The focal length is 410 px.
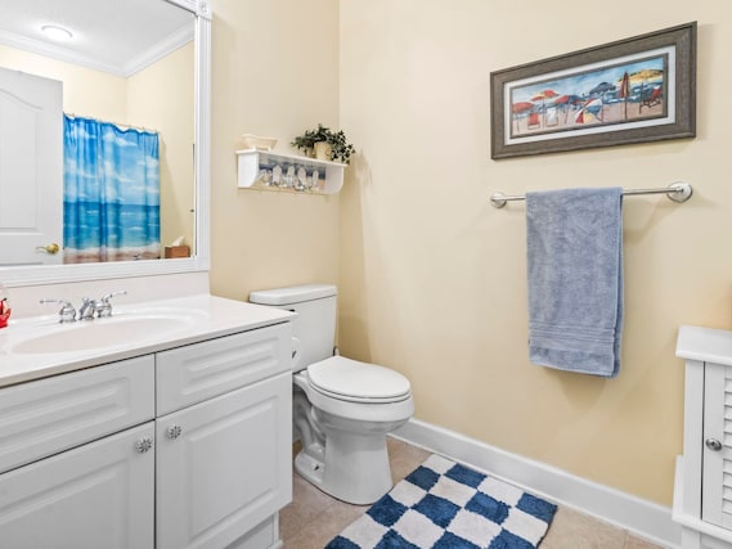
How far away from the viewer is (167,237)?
5.27 ft

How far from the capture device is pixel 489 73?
1.81m

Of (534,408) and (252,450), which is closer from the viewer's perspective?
(252,450)

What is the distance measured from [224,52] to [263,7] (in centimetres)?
34

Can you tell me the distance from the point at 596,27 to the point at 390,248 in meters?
1.24

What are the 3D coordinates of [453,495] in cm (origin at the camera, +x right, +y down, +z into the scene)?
(36, 92, 171)

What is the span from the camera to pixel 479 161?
1.86 meters

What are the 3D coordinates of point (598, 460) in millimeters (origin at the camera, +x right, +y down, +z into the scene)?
(901, 725, 1620)

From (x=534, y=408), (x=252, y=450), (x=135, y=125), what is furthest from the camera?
(x=534, y=408)

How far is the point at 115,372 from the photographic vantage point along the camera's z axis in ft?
3.04

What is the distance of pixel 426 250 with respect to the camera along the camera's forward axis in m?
2.04

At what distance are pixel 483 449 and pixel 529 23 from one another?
1.85 m

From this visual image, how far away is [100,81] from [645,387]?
7.26 ft

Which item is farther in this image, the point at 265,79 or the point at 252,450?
the point at 265,79

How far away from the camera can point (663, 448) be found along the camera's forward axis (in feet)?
4.90

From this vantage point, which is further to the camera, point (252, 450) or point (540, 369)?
point (540, 369)

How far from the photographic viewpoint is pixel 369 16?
86.0 inches

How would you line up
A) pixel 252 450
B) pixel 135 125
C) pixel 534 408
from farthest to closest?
pixel 534 408 > pixel 135 125 > pixel 252 450

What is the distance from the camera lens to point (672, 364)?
1.48 m

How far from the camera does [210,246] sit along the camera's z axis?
5.64 feet

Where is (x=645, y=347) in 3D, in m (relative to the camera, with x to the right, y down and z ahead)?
(1.01, 0.27, 1.52)

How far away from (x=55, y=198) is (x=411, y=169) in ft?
4.87

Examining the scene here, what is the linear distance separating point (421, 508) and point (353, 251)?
51.5 inches
